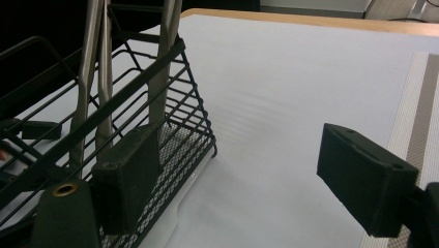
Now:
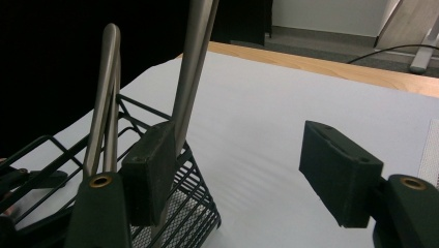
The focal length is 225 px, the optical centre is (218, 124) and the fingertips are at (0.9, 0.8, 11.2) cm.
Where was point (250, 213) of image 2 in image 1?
[244, 142]
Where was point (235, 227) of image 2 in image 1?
[231, 155]
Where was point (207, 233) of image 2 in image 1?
[202, 156]
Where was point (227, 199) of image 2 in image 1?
[221, 133]
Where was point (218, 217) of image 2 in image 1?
[214, 142]
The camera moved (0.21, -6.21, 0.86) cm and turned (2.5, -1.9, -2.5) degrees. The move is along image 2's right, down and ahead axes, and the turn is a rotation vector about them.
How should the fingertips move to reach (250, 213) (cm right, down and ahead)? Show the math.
Match in image 1: (244, 142)
Lens distortion: small
With the camera's turn undone = (244, 142) rotated by (-2.5, 1.9, 2.5) degrees = (251, 153)
Shift in y = 153 - 213 = -60 px
Pixels from centre = 153 - 124 = 29 px
Depth = (focal length * move down - pixels from centre * move ahead) / shift = (225 * (-6.21) - 29 * 0.86) / (-60) = (-1397.25 - 24.94) / (-60) = -1422.19 / (-60) = 23.7 cm
Right of the camera = (x - centre x) * depth / focal length = (250 - 218) * 23.7 / 225 = 3.4 cm
Down from the camera = (y - centre y) * depth / focal length = (213 - 124) * 23.7 / 225 = 9.4 cm
Offset = (right, down, depth) - fingertips = (3.4, 9.4, 23.7) - (0.9, 0.8, 11.2) = (2.5, 8.6, 12.5) cm
Between the fingers? no
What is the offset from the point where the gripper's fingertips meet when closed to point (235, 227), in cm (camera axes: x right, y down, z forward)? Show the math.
Match in image 1: (231, 155)
Lens distortion: small
With the camera's turn undone = (231, 155) rotated by (-2.5, 1.9, 2.5) degrees = (237, 166)
Shift in y = 166 - 227 = -61 px
Pixels from centre = 166 - 124 = 42 px
Depth = (focal length * move down - pixels from centre * move ahead) / shift = (225 * (-6.21) - 42 * 0.86) / (-61) = (-1397.25 - 36.12) / (-61) = -1433.37 / (-61) = 23.5 cm
Right of the camera = (x - centre x) * depth / focal length = (235 - 218) * 23.5 / 225 = 1.8 cm
Down from the camera = (y - centre y) * depth / focal length = (227 - 124) * 23.5 / 225 = 10.8 cm
Offset = (right, down, depth) - fingertips = (1.8, 10.8, 23.5) - (0.9, 0.8, 11.2) = (0.9, 10.0, 12.3) cm
Between the fingers? no
